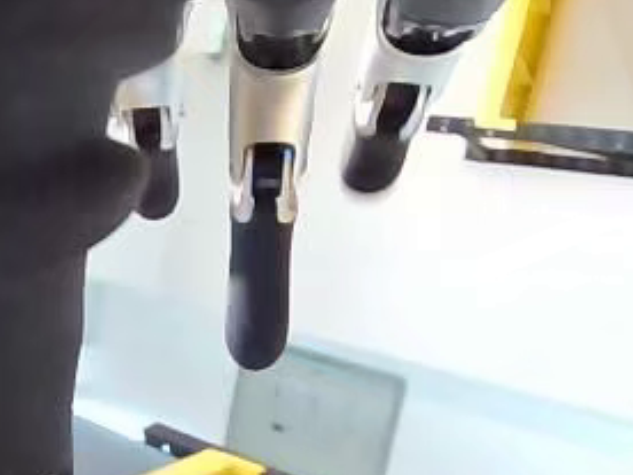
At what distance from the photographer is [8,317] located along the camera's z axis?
51 millimetres

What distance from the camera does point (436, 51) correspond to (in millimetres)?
140

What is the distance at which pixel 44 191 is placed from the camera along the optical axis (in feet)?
0.165

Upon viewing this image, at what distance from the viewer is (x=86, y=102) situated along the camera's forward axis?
0.169ft

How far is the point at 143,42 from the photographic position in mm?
55

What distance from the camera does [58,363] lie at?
0.056m

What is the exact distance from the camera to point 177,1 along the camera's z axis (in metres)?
0.062

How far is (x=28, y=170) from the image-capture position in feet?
0.161
